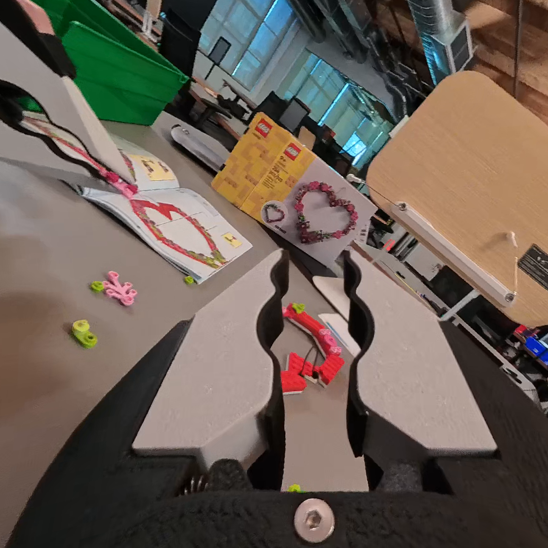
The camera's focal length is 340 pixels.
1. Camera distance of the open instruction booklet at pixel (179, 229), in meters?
Close to 0.378 meters.
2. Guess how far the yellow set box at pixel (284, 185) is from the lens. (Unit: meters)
0.559 meters from the camera.
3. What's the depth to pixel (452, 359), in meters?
0.076 meters from the camera.
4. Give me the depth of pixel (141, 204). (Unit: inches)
That's 14.2 inches.
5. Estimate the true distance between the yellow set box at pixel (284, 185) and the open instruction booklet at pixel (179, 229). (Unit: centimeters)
Somewhere around 23.7 centimeters.
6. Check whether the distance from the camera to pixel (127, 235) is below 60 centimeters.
yep
